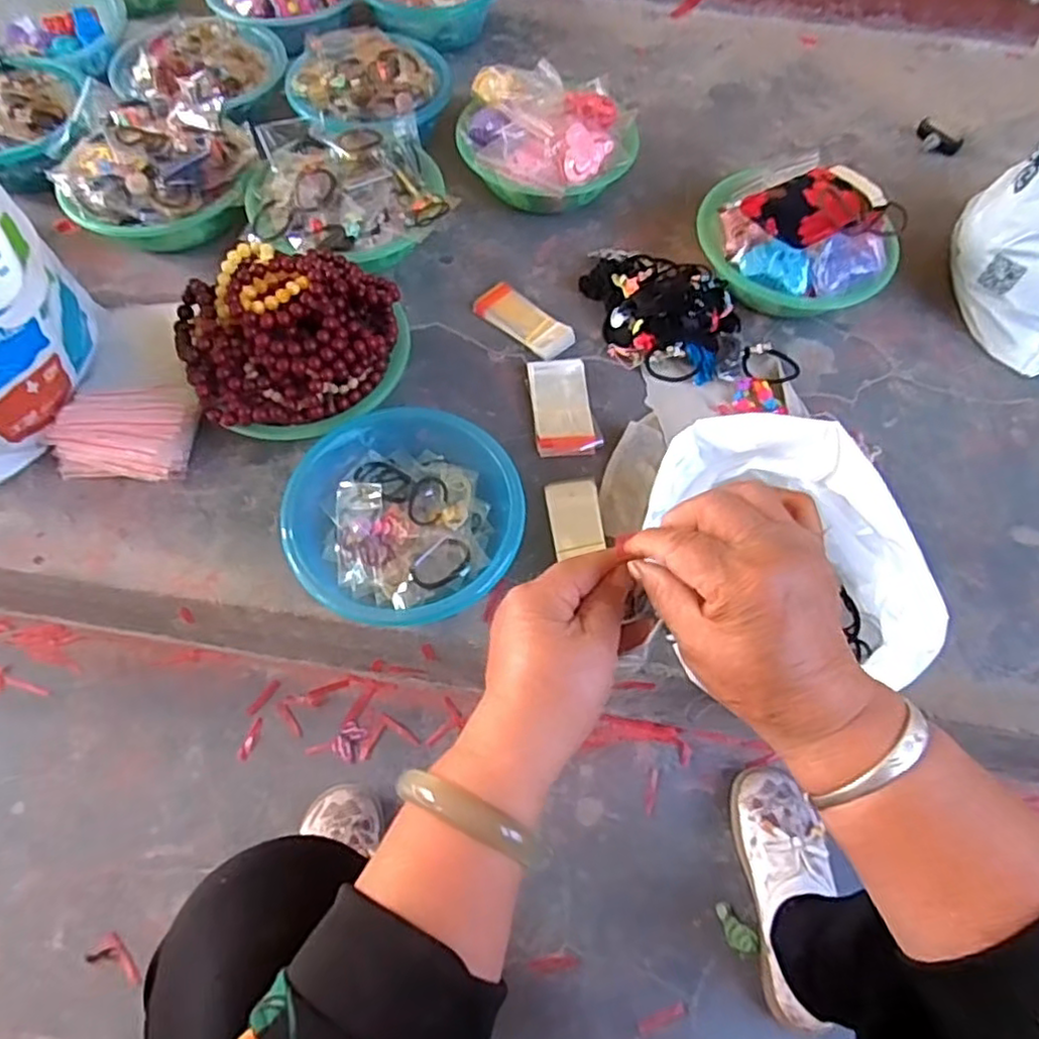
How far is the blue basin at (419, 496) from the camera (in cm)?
68.6
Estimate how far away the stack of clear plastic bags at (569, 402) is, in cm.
78.3
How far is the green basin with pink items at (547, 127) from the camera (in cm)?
94.0
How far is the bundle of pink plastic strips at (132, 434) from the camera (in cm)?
72.4
